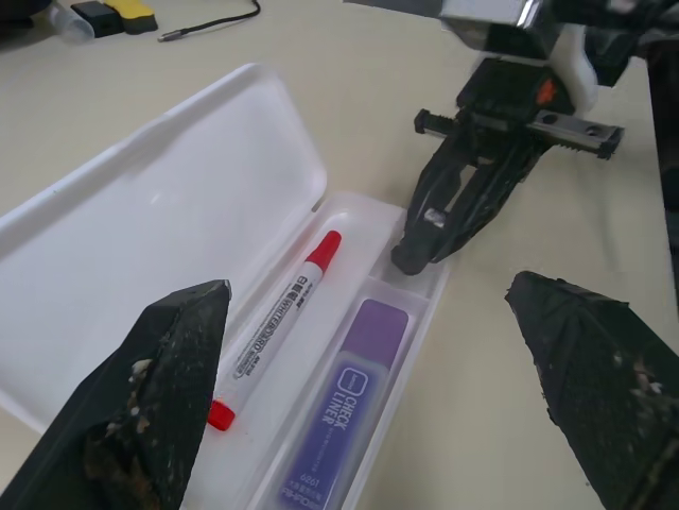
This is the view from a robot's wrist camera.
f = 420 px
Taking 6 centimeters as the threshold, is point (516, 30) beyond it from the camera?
yep
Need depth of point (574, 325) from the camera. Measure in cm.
~7.7 centimeters
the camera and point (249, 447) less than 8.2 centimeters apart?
nope
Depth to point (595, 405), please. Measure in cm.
~7.1 centimeters
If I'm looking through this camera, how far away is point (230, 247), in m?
~0.222 meters
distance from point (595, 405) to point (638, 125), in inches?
~16.9 inches
